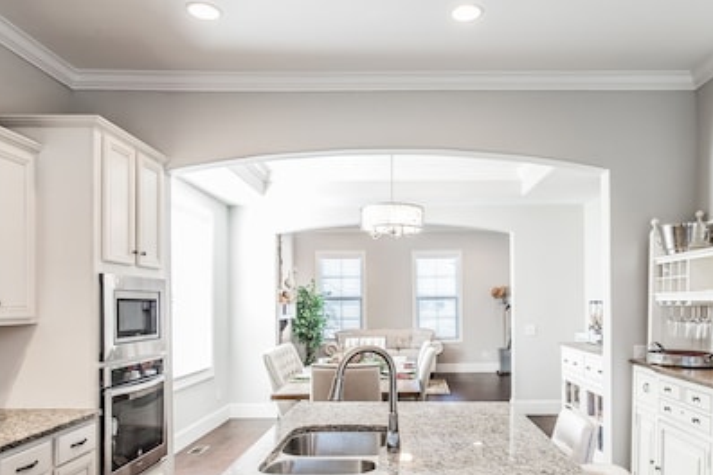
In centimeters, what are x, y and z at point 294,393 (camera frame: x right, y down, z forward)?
(-46, 118, 449)

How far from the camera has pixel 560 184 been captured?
18.9ft

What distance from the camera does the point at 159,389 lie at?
3633 millimetres

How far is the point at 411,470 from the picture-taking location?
170 cm

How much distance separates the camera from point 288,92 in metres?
3.96

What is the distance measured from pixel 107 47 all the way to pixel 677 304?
3.78 meters

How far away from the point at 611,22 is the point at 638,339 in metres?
1.96

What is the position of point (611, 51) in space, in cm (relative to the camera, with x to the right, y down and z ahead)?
(151, -110, 350)

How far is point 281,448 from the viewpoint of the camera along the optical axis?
2.02m

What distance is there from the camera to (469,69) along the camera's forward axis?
3.78 meters

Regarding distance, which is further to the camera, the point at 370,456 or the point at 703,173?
the point at 703,173

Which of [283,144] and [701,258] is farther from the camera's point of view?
[283,144]

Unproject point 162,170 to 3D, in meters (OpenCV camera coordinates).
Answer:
(-1.23, -0.43, 3.91)

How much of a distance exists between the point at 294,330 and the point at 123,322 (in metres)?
5.41

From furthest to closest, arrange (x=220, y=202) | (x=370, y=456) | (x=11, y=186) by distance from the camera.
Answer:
1. (x=220, y=202)
2. (x=11, y=186)
3. (x=370, y=456)

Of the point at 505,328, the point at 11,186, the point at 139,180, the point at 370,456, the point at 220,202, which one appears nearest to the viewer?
the point at 370,456

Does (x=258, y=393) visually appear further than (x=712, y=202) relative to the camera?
Yes

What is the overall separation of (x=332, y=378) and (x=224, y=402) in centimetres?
289

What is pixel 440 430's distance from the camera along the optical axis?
86.1 inches

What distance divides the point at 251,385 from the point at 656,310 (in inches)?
181

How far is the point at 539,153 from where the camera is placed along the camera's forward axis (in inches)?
153

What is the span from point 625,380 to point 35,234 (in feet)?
11.5

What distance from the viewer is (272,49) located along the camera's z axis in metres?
3.54
